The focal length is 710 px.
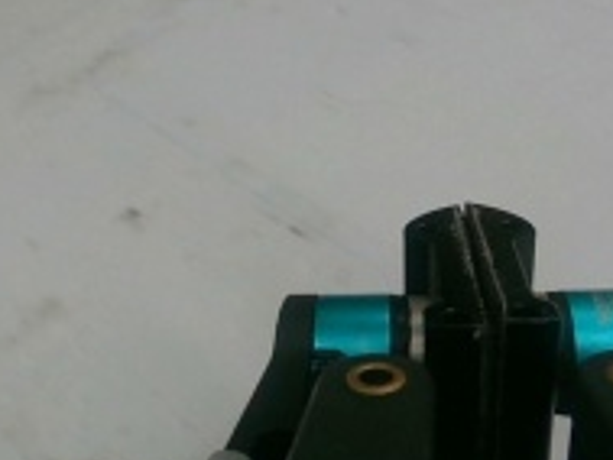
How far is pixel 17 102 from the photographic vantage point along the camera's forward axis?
1.272 feet

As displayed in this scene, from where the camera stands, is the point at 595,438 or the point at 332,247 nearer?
the point at 595,438

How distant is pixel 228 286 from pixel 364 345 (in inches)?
7.25

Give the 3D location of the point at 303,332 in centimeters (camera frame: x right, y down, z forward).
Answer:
(0.0, 1.4, 9.3)

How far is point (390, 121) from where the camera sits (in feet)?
1.021

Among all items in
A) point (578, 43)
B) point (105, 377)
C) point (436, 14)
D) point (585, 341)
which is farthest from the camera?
point (436, 14)

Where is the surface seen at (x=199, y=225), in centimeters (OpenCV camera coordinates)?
(-4.3, -0.2, 29.7)

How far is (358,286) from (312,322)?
0.536 ft

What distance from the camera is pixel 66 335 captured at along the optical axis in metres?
0.275

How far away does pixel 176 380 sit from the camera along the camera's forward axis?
0.249 m

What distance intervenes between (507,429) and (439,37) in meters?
0.283

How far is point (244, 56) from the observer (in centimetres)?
37.0

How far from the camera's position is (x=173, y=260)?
287mm

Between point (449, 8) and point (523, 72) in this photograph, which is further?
point (449, 8)

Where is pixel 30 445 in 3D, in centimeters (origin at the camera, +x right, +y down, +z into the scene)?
(-9.2, 7.3, 24.6)

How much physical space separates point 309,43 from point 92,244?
14.8cm

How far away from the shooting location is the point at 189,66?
14.76 inches

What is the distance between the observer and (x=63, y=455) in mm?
240

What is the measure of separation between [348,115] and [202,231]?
8.5cm

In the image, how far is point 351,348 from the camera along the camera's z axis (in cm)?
9.1

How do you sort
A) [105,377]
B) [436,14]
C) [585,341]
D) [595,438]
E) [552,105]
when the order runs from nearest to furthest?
[595,438] → [585,341] → [105,377] → [552,105] → [436,14]

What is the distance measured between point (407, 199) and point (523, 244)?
171mm

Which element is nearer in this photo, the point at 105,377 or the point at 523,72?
the point at 105,377
